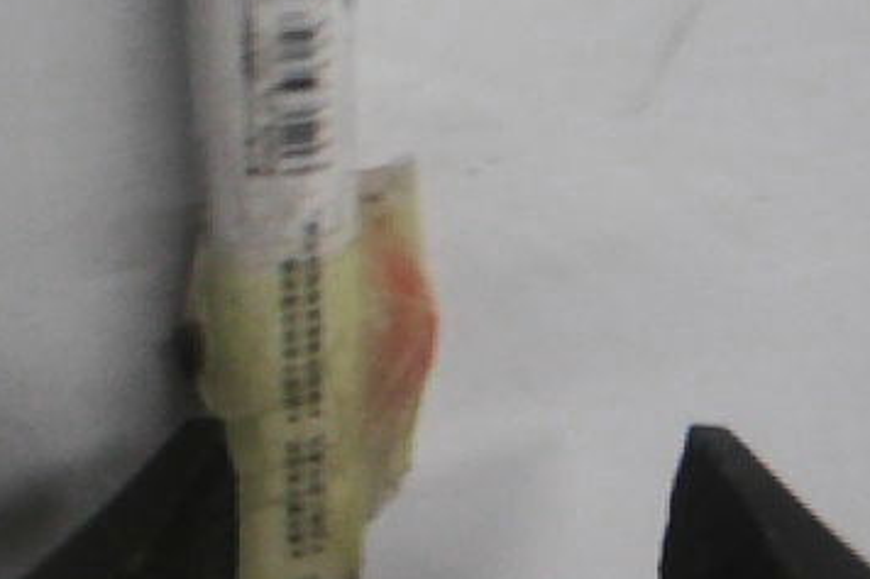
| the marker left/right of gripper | Left |
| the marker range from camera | 11 centimetres |
